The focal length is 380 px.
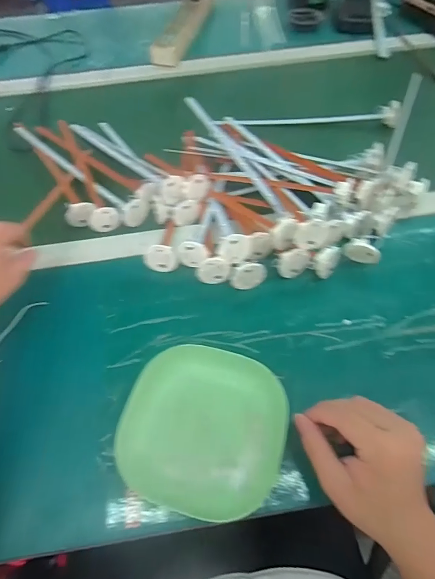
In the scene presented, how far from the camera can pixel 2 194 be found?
1.084m

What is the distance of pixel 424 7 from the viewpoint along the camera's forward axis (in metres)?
0.773

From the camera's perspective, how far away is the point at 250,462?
33.6cm

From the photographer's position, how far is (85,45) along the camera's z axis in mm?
892

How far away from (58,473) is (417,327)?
1.298 ft

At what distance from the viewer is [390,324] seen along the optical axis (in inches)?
16.57

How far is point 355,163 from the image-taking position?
525 millimetres

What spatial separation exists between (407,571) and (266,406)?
16.4 cm

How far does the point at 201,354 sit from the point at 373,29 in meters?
0.828

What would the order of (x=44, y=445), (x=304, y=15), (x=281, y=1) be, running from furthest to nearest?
1. (x=281, y=1)
2. (x=304, y=15)
3. (x=44, y=445)

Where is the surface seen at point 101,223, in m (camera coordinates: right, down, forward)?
(-0.154, -0.088, 0.502)

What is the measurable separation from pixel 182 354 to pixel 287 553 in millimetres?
332

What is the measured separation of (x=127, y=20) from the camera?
0.917m

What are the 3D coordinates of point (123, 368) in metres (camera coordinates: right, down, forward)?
(-0.100, 0.085, 0.403)

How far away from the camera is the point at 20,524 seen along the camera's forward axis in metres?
0.333

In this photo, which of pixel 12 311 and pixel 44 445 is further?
pixel 12 311

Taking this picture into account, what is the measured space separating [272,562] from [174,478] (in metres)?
0.276

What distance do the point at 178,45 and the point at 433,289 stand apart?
0.671m

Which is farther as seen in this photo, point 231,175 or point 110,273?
point 231,175

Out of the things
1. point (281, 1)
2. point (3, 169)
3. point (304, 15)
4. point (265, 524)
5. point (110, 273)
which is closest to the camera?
point (110, 273)

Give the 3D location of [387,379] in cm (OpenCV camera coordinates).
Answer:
(17.5, 9.2, 38.8)

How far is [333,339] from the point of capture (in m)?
0.406

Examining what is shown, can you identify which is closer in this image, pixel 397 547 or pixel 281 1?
pixel 397 547
